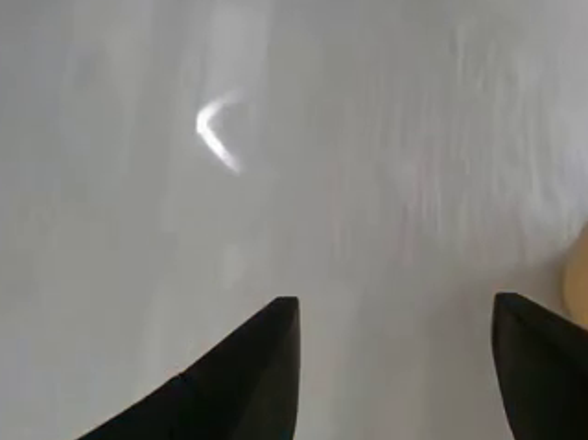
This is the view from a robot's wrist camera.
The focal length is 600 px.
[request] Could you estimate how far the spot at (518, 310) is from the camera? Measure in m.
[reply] 0.095 m.
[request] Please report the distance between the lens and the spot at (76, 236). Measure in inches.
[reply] 11.6 in.
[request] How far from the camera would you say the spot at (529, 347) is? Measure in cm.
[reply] 8.7 cm.
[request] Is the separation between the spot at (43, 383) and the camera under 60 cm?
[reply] Yes.
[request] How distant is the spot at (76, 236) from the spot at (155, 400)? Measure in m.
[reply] 0.240 m.
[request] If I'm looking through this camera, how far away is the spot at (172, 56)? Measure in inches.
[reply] 13.5 in.
